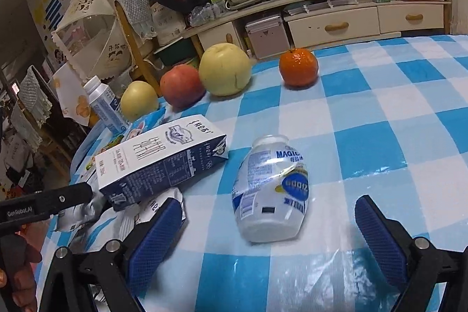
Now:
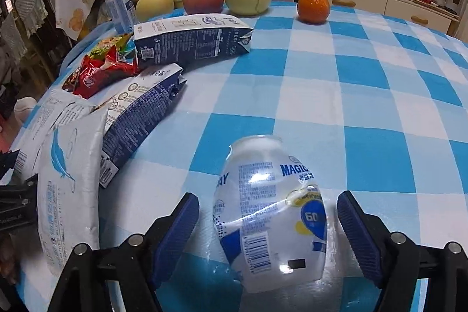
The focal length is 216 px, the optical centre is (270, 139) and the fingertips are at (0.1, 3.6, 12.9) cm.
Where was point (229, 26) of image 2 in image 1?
[198, 141]
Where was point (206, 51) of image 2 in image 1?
[180, 175]
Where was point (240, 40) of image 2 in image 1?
[214, 152]
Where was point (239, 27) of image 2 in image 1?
[210, 138]
